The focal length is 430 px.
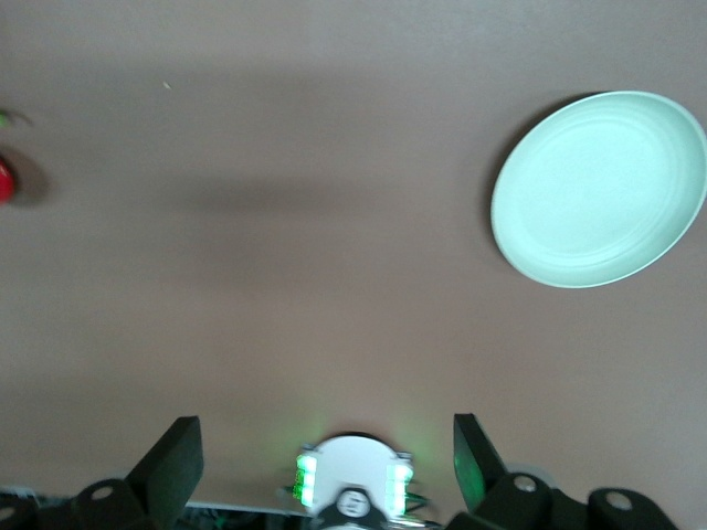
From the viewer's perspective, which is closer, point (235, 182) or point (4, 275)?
point (235, 182)

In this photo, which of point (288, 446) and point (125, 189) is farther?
point (288, 446)

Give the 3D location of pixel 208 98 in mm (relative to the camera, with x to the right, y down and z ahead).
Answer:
(-161, -183, 463)

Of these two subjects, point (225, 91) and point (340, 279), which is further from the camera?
point (340, 279)

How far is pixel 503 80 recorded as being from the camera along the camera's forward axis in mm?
435

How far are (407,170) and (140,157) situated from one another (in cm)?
31.2

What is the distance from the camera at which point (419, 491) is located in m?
0.76

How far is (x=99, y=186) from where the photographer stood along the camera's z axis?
520 mm

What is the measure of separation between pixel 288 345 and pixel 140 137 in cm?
33.0

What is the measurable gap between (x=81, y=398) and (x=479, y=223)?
689 mm

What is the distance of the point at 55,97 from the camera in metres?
0.47

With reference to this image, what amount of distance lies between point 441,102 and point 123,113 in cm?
35.3

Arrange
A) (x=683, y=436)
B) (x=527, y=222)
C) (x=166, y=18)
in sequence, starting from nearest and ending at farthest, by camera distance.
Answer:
(x=166, y=18), (x=527, y=222), (x=683, y=436)

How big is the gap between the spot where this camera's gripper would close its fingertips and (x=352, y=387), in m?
0.50

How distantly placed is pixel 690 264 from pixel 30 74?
0.80 meters

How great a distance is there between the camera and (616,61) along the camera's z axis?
420mm

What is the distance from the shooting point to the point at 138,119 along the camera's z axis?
1.570 feet

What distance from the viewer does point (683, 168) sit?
1.499 feet

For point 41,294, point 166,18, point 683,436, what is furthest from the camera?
point 683,436

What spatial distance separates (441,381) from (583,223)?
0.29m

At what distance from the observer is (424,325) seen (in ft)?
1.93

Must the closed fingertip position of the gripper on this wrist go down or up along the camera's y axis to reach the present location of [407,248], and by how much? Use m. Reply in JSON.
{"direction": "up", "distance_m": 0.082}

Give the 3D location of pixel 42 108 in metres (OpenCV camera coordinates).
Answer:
(-0.355, -0.179, 0.479)

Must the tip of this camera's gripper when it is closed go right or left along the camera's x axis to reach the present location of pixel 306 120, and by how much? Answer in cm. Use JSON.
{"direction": "left", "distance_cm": 4.4}

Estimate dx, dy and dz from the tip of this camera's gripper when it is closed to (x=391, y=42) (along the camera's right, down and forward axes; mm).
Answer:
(46, -285, 262)

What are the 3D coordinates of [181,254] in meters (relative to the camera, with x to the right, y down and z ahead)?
(-0.229, -0.016, 0.559)

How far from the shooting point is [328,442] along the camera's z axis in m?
0.70
